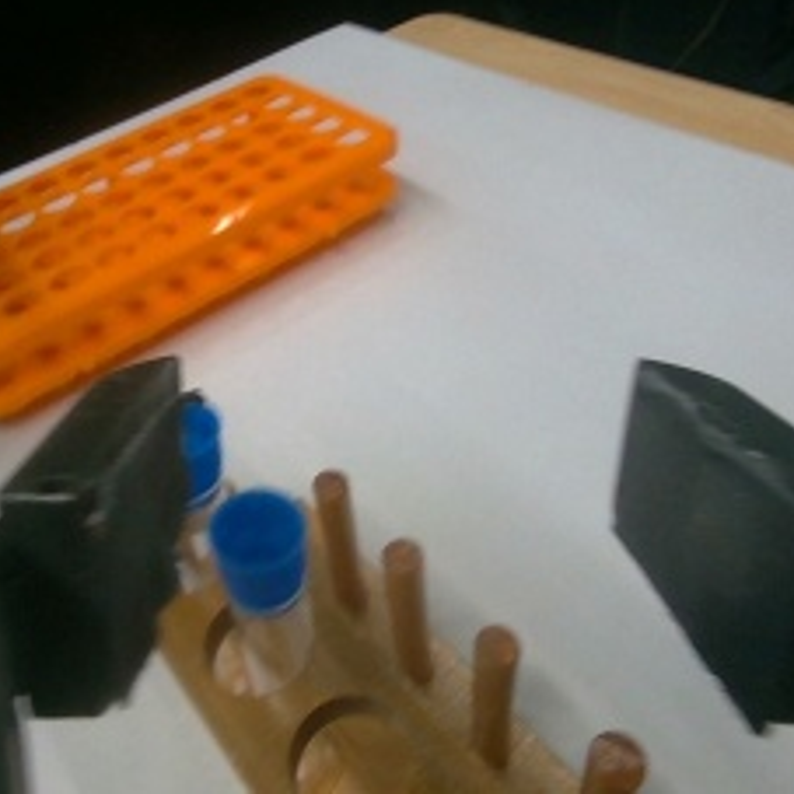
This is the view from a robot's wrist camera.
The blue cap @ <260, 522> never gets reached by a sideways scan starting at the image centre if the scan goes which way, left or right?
right

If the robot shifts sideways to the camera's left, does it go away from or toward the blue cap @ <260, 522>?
toward

